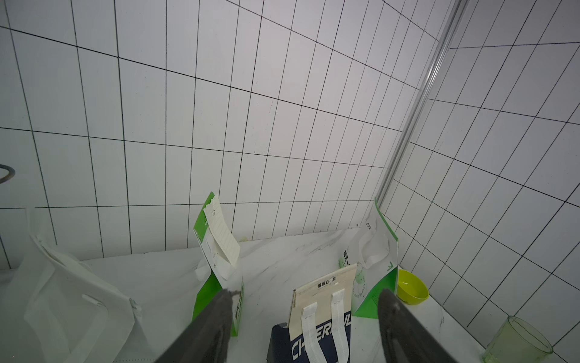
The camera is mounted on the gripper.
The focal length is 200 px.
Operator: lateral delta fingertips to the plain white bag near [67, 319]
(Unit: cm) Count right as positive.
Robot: -28.5
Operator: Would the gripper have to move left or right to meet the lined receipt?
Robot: left
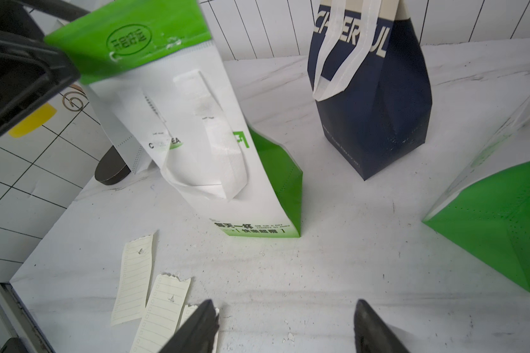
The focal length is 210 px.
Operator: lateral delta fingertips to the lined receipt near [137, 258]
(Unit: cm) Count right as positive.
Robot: -26.6
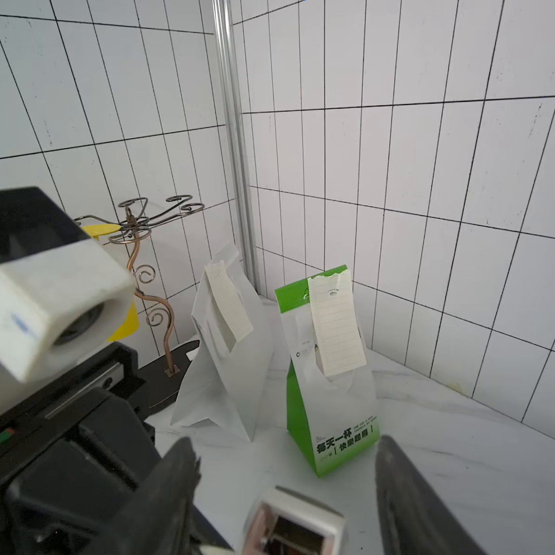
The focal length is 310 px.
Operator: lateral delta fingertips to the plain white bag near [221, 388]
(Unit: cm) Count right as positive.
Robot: -10.5
